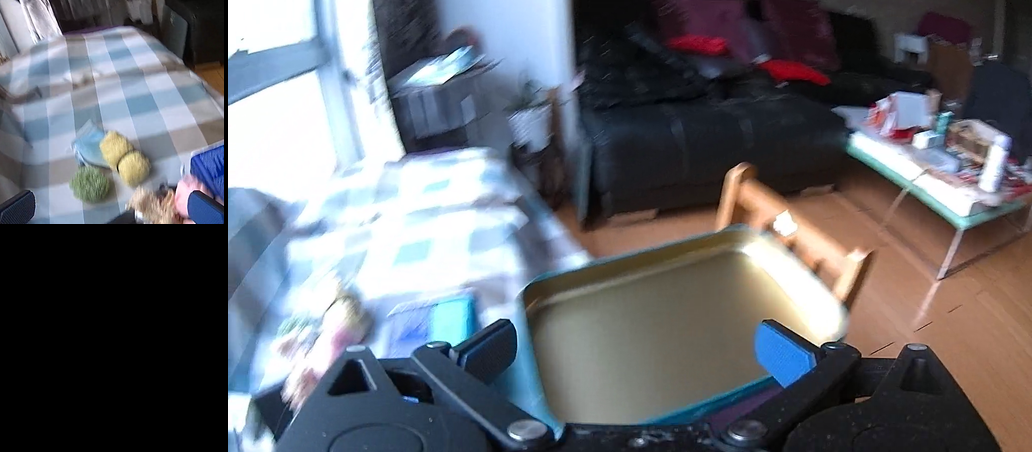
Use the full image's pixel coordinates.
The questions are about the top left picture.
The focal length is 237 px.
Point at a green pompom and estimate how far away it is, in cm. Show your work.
Position in the image: (90, 185)
Edge pixels: (74, 175), (107, 195)
Span in pixels = √((107 - 74)² + (195 - 175)²) = 39 px
Physical span ≈ 6.3 cm
Depth = focal length × physical span / span in pixels = 237 × 6.3 / 39 = 38.3 cm
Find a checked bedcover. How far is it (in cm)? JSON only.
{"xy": [130, 89], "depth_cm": 55.2}
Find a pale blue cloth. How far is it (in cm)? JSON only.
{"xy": [87, 146], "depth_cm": 42.3}
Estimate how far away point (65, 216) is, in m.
0.384
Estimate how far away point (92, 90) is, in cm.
55.7
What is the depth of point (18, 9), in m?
1.122
